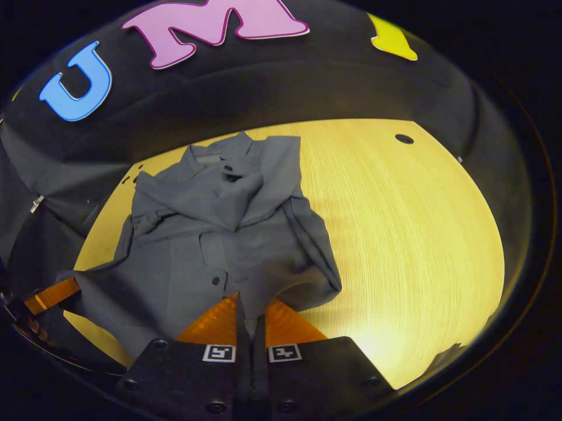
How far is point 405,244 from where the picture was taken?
24.8 cm
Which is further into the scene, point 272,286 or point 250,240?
point 250,240
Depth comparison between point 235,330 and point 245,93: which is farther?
point 245,93
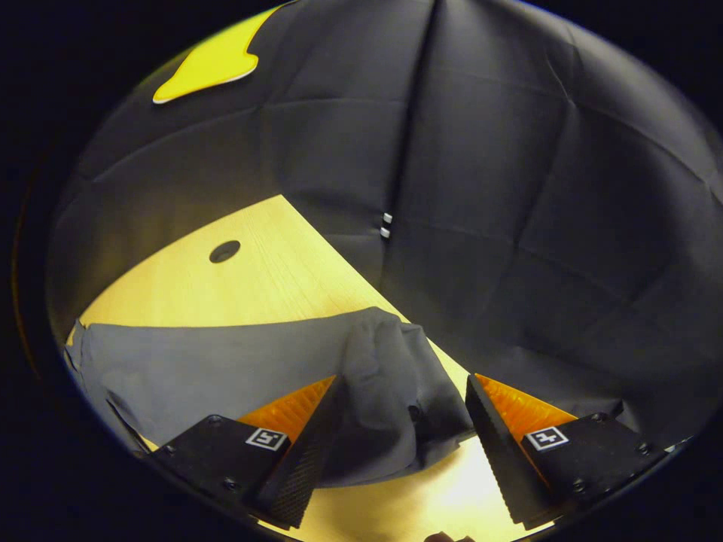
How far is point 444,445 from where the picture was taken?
11.0 cm
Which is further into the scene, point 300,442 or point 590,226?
point 590,226
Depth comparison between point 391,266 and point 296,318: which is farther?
point 391,266
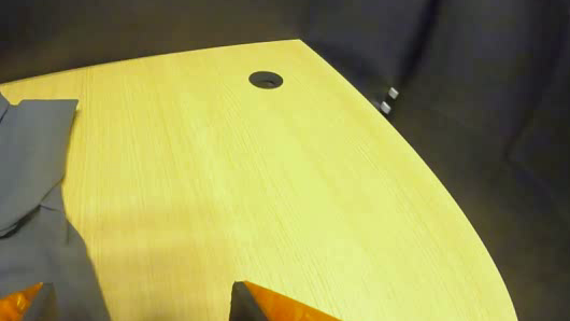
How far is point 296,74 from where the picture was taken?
59.2 cm
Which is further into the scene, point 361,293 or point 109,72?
point 109,72
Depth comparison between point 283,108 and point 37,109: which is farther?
point 283,108
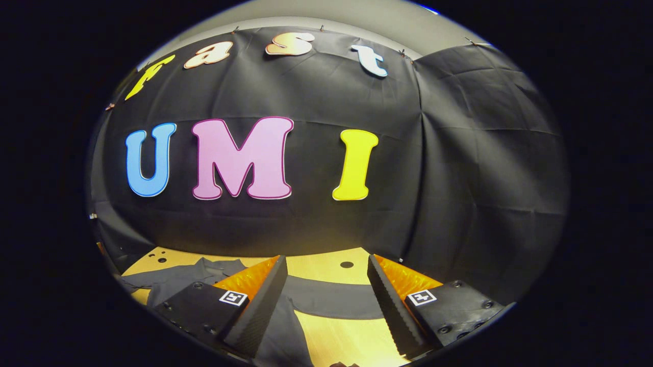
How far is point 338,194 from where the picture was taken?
63.4 cm
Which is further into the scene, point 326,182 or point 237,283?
point 326,182
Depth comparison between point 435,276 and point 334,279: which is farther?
point 435,276
